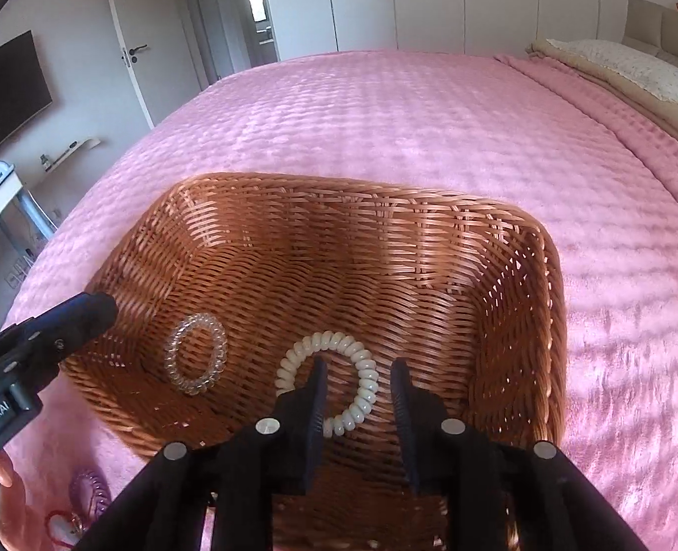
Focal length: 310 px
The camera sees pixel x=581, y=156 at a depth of 31cm.
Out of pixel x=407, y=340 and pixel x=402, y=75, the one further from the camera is pixel x=402, y=75.
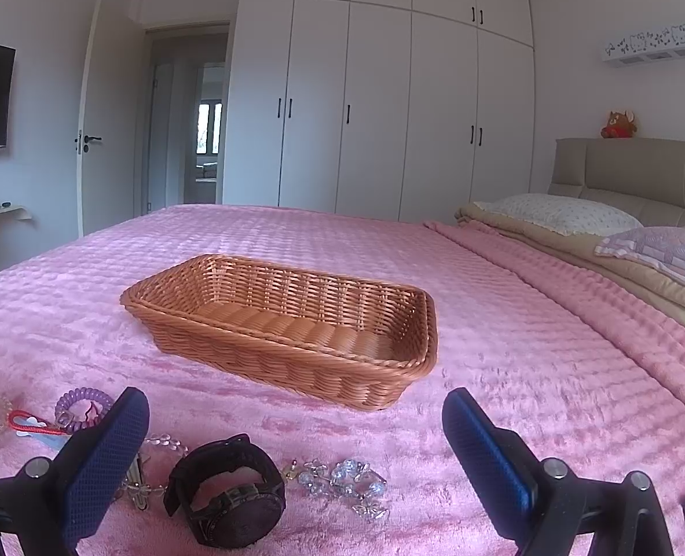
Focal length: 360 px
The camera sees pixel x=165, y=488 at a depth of 17cm.
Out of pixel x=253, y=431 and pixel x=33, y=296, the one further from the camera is pixel x=33, y=296.
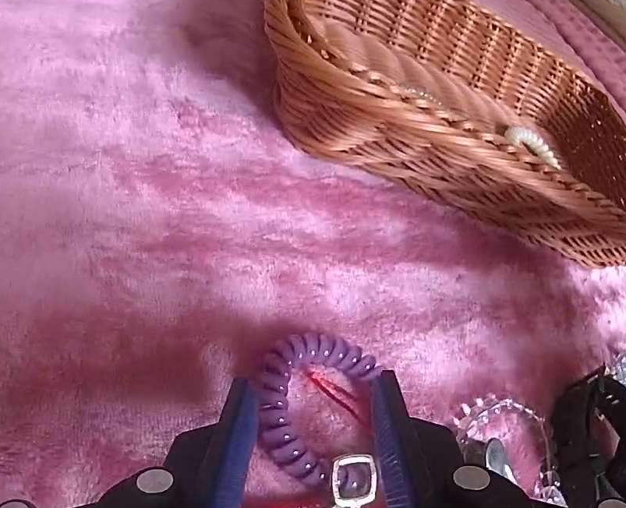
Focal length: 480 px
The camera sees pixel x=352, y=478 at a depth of 13cm.
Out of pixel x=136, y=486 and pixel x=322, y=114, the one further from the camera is pixel x=322, y=114.
